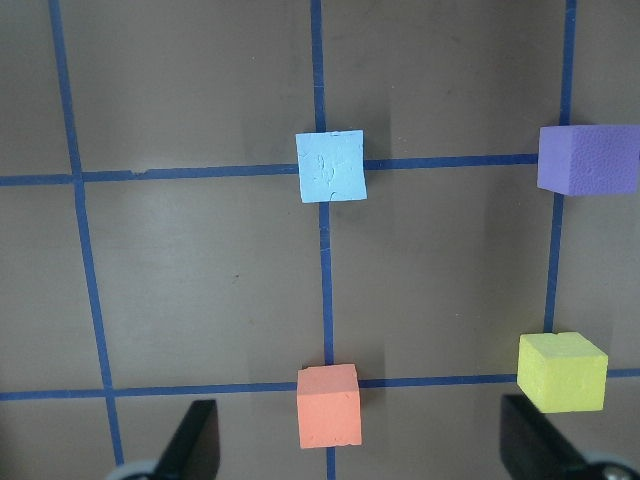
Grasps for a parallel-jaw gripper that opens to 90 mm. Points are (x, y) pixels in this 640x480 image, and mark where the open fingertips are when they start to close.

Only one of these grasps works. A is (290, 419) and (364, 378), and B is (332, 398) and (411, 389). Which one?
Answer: A

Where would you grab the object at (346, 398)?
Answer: [[289, 404], [369, 400]]

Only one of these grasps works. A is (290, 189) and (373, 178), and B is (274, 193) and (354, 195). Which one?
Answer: A

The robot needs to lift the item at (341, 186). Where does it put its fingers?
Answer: [[288, 167], [372, 161]]

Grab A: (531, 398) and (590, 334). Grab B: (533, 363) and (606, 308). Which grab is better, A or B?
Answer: A

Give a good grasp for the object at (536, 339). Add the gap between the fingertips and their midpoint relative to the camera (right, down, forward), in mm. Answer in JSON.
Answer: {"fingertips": [[524, 394], [598, 341]], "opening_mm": 89, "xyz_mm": [240, 129, 466]}

